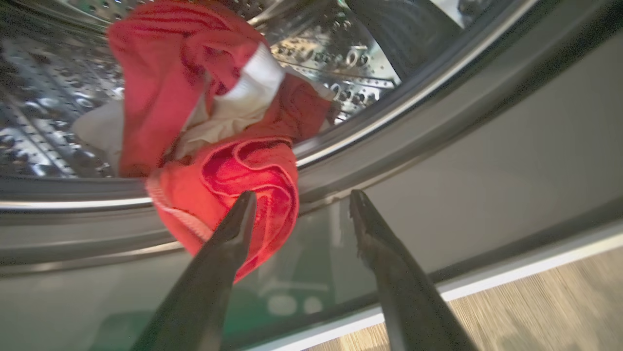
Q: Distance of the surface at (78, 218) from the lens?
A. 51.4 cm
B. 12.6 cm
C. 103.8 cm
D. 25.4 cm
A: B
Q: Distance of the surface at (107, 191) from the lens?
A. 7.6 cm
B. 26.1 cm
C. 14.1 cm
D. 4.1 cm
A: C
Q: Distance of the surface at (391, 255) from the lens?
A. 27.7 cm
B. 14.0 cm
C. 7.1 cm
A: C
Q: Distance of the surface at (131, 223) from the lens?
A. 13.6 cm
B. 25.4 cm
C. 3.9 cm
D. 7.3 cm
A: A
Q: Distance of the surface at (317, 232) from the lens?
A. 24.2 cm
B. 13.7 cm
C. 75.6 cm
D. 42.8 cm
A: B
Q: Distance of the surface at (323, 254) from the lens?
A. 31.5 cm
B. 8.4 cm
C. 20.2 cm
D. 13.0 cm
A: D
